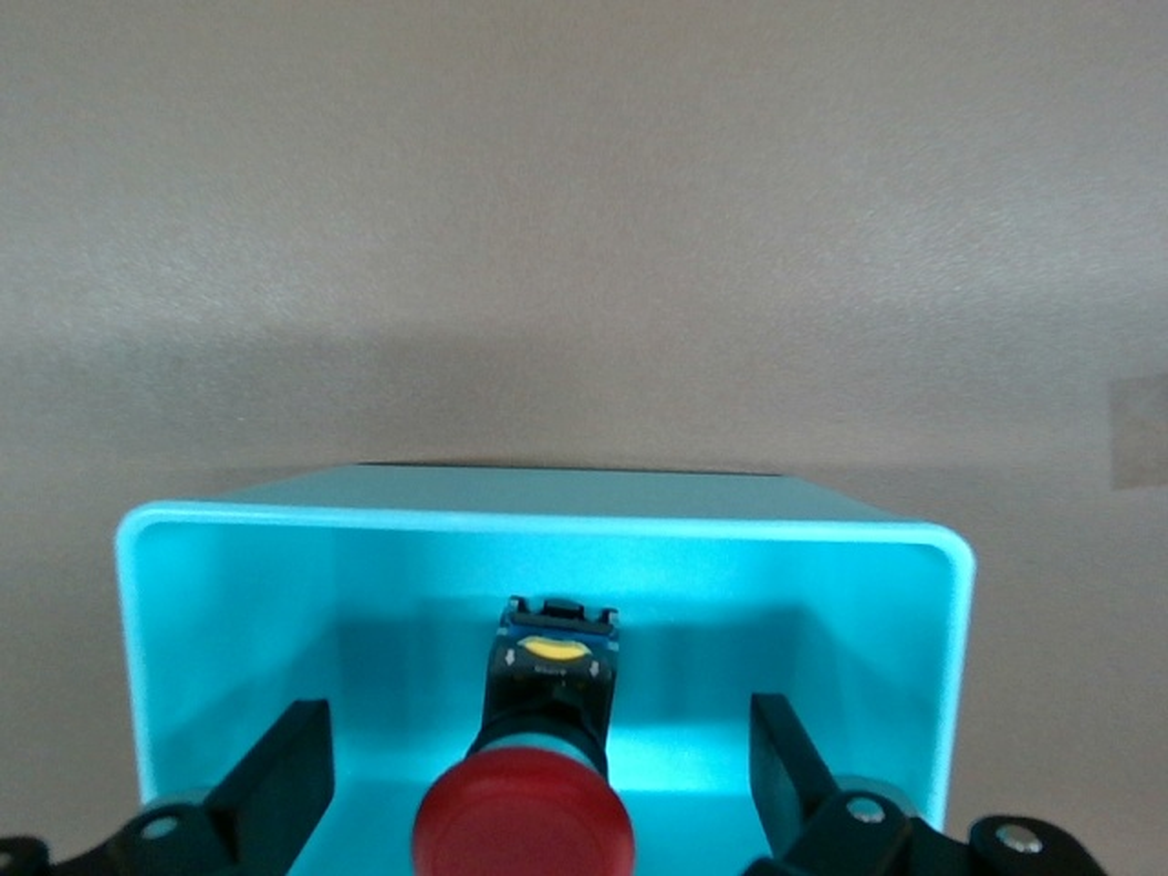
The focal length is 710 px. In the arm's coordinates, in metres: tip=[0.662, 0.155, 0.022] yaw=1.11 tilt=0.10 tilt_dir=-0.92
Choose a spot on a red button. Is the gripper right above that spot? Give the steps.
Red button: at (526, 831)
Spot straight below the gripper: (556, 654)
Error right in the image ≈ 0.003 m
Error up in the image ≈ 0.009 m, ignoring height (the point only appears below the landing spot because of the viewpoint)
Image right, in the arm's axes = (cos(yaw), sin(yaw)) = (cos(1.11), sin(1.11)) = (0.445, 0.896)
Image up, in the arm's axes = (-sin(yaw), cos(yaw)) = (-0.896, 0.445)
Move = error right × image right + error up × image up = 0.003 × (0.445, 0.896) + 0.009 × (-0.896, 0.445) = (-0.007, 0.007) m
Goal = tip + move = (0.662, 0.155) + (-0.007, 0.007) = (0.655, 0.162) m
Distance to move = √((-0.007)² + 0.007²) = 0.010 m
Lined up (within 0.02 m)? 0.010 < 0.02, so yes
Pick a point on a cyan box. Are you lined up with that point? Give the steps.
Cyan box: at (548, 526)
Spot straight below the gripper: (556, 654)
Error right in the image ≈ 0.006 m
Error up in the image ≈ 0.057 m
Image right, in the arm's axes = (cos(yaw), sin(yaw)) = (cos(1.11), sin(1.11)) = (0.445, 0.896)
Image up, in the arm's axes = (-sin(yaw), cos(yaw)) = (-0.896, 0.445)
Move = error right × image right + error up × image up = 0.006 × (0.445, 0.896) + 0.057 × (-0.896, 0.445) = (-0.048, 0.031) m
Goal = tip + move = (0.662, 0.155) + (-0.048, 0.031) = (0.614, 0.186) m
Distance to move = √((-0.048)² + 0.031²) = 0.057 m
Lined up (within 0.02 m)? 0.057 ≥ 0.02, so no
